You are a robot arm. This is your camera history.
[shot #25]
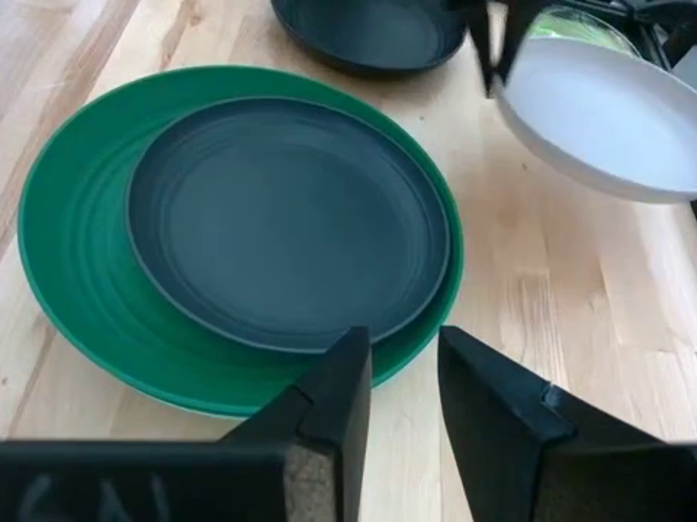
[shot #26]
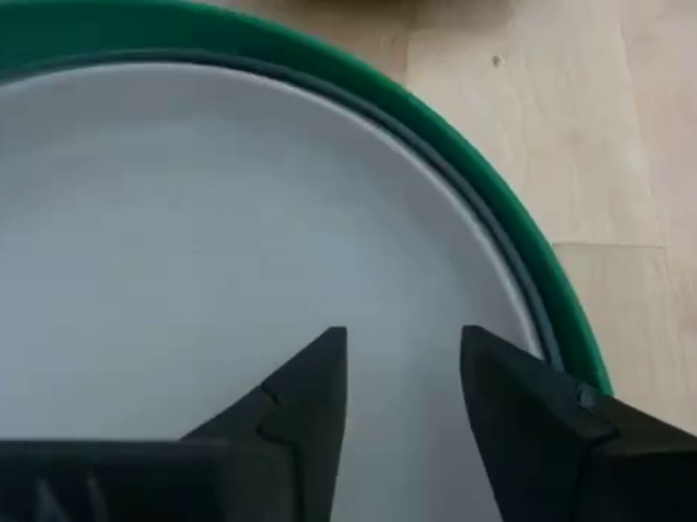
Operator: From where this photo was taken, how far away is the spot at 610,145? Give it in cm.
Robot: 18.0
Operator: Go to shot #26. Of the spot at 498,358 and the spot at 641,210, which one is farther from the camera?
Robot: spot at 641,210
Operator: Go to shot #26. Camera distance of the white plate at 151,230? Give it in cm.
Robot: 13.6
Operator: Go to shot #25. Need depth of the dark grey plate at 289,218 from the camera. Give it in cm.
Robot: 30.0
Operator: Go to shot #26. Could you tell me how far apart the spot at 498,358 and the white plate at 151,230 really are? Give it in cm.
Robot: 10.1
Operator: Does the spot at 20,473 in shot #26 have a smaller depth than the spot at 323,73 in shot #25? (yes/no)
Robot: yes
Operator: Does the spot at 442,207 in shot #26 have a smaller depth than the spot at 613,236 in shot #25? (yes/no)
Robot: yes
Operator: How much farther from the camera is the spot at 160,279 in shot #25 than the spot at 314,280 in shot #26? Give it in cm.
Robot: 11.3
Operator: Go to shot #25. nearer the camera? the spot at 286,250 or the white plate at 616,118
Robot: spot at 286,250
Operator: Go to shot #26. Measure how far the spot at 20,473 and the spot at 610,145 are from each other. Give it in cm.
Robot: 20.2
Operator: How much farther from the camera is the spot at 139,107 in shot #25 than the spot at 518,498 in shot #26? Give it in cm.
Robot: 23.5
